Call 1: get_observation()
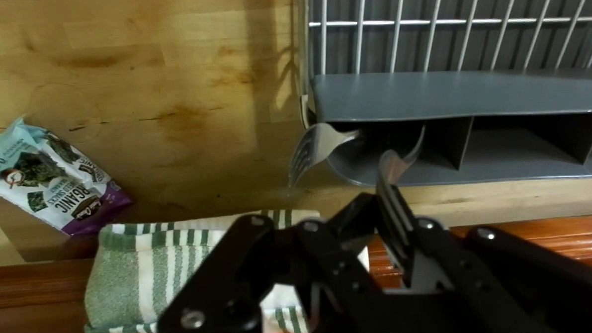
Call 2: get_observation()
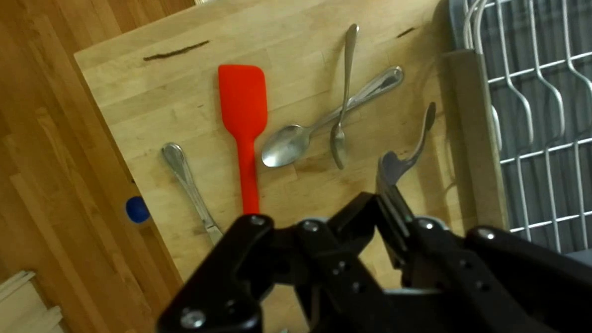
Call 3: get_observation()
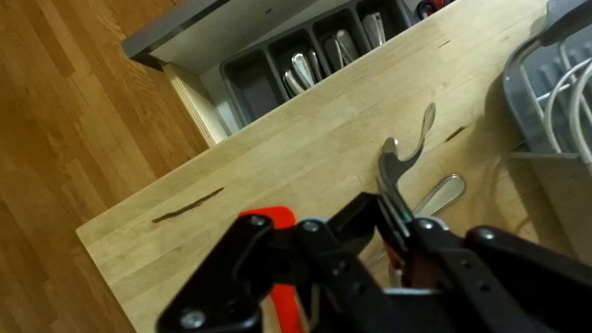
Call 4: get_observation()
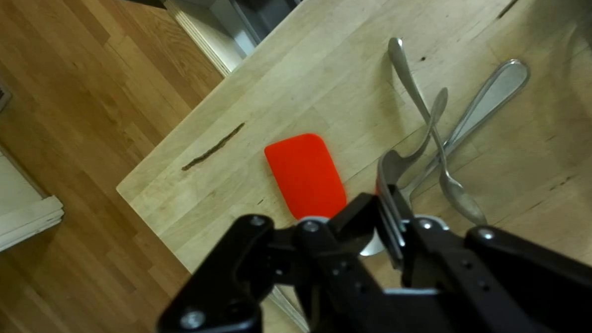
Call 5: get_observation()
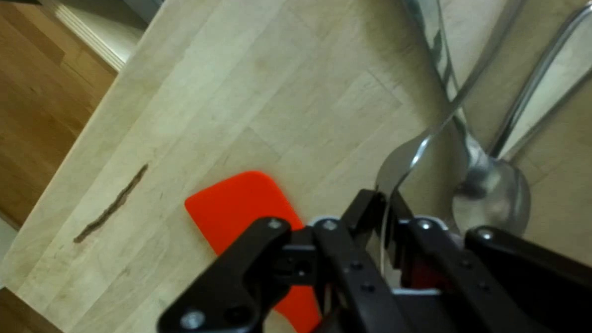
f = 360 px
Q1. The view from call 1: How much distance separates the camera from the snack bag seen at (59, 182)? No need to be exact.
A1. 390 mm

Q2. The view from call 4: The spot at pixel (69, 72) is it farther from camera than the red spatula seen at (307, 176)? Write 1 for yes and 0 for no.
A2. 1

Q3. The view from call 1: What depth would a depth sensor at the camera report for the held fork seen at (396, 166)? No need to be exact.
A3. 186 mm

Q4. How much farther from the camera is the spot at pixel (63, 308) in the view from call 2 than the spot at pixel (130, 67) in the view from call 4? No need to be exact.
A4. 290 mm

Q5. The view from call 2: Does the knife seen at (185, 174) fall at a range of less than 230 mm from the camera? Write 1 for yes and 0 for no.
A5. 0

